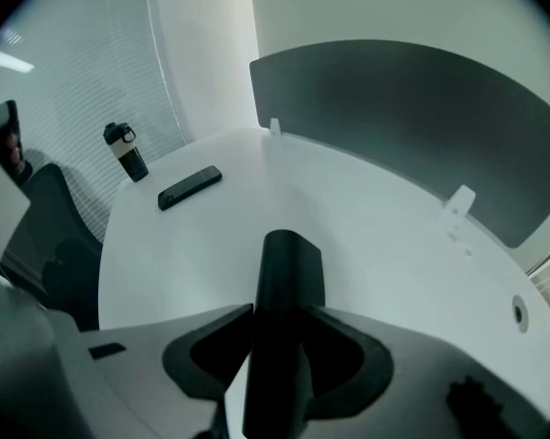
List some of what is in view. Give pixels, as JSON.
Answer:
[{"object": "glasses case", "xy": [289, 265]}]

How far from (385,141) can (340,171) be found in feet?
0.38

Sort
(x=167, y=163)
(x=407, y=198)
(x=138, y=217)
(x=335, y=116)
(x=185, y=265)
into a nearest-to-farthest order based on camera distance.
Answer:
(x=185, y=265)
(x=407, y=198)
(x=138, y=217)
(x=335, y=116)
(x=167, y=163)

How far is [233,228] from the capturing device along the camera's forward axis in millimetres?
220

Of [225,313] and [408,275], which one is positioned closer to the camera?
[225,313]

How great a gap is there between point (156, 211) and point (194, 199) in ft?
0.32

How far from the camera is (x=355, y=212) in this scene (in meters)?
0.21

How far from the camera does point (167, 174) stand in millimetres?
412

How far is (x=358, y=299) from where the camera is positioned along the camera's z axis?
13.3 centimetres

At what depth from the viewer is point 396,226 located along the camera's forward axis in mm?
188

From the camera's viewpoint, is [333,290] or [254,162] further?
[254,162]

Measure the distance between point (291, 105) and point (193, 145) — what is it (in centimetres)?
44.6

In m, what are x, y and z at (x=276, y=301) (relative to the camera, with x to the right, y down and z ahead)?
(0.000, 0.061, 0.103)

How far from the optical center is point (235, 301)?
14.6 cm

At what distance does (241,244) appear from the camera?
0.20m

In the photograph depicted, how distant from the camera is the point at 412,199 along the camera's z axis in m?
0.22

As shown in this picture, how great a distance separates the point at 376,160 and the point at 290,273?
0.33 meters

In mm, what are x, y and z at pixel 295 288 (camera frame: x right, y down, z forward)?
(16, 54, 111)
